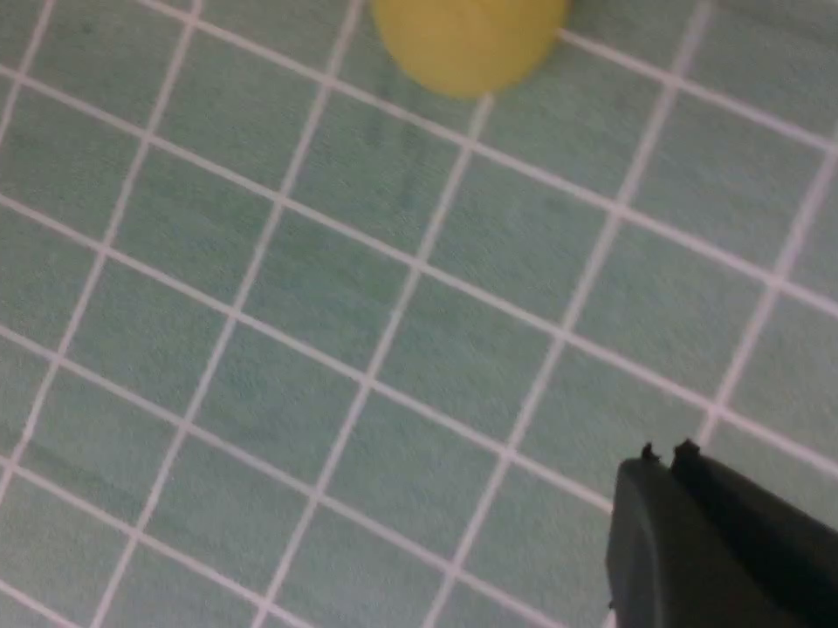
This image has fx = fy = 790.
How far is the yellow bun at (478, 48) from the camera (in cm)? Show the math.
Actual size ~ 4.8 cm
Edge pixels: (388, 48), (549, 48)
Size in pixels = 549 - 388 = 161 px
Distance = focal length * actual size / size in pixels = 790 * 4.8 / 161 = 23.6 cm
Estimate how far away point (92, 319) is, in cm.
27.2
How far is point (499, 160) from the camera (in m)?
0.237
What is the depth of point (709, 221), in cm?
22.3
